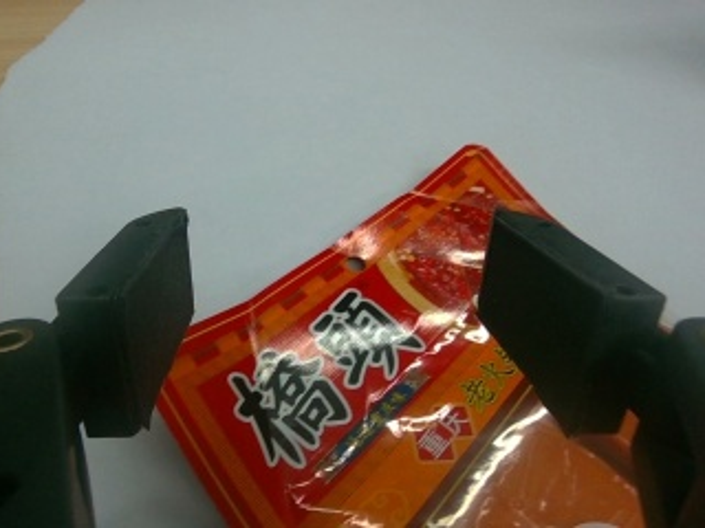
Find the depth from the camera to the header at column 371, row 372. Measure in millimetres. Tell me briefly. Its depth is about 156 millimeters.
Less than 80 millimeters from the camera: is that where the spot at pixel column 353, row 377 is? No.
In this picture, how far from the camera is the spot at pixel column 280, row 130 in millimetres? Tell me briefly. I'd say 230 millimeters.
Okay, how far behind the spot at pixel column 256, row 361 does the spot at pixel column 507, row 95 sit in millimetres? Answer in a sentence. The spot at pixel column 507, row 95 sits 156 millimeters further back.
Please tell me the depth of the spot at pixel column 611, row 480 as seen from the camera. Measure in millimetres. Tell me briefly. 141 millimeters.
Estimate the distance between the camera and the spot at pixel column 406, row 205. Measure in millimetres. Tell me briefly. Roughly 209 millimeters from the viewpoint.
